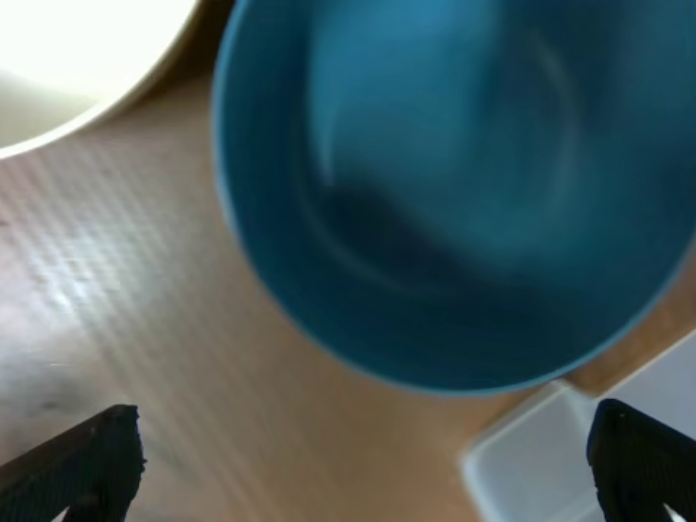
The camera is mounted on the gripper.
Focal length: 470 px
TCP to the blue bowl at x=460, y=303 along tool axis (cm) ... 11.7
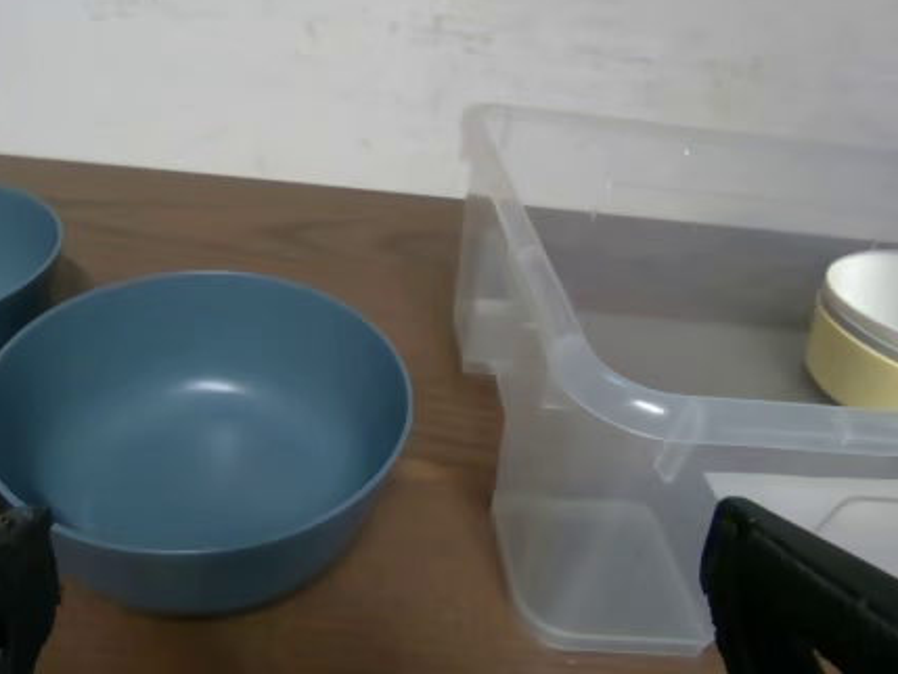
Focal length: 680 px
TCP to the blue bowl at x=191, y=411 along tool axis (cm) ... 21.3
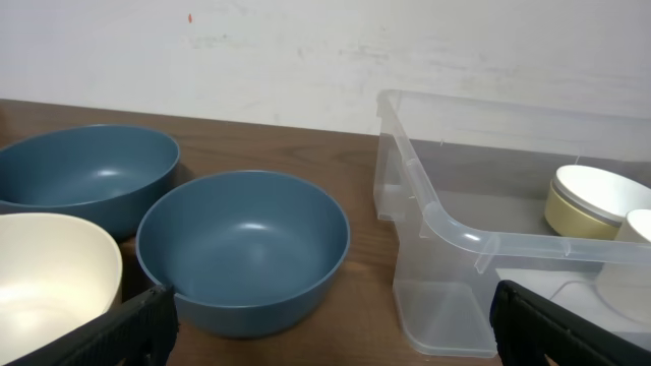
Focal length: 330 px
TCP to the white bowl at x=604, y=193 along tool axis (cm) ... 26.9
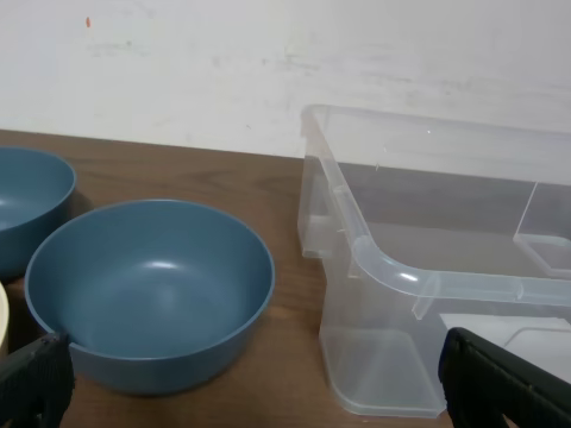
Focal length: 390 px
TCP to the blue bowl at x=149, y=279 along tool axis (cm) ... 21.1
